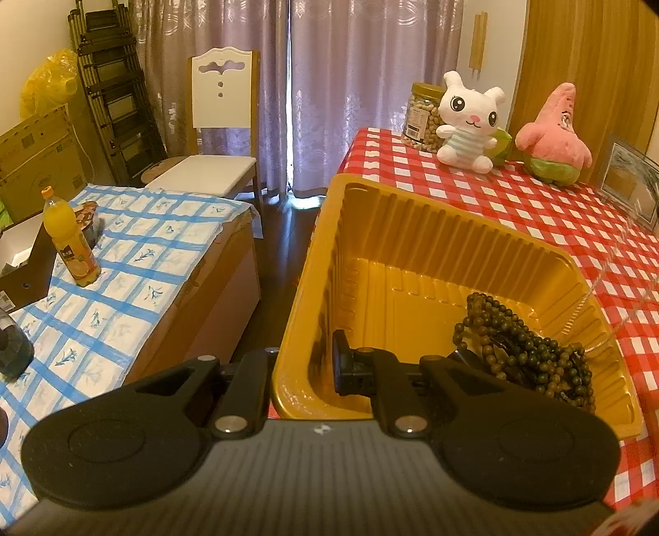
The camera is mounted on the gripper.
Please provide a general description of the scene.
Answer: The photo shows an indoor room in which a gripper reaches over a table with a checked cloth, where a bin holds a dark, beaded bunch resembling grapes. Plush toys and a jar stand behind the bin, while a second covered table on the left holds a bottle and other items. A chair, closed curtains and a folded black metal object appear in the background.
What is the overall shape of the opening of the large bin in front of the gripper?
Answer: Rectangular with rounded corners
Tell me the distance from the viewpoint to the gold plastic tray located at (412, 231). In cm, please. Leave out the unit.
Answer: 24.7
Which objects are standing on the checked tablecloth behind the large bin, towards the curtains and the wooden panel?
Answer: A jar, a white plush toy, a pink plush toy and a green object
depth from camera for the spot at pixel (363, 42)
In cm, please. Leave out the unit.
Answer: 119.0
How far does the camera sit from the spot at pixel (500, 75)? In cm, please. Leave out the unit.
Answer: 62.0
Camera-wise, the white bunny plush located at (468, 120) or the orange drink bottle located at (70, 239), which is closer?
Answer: white bunny plush
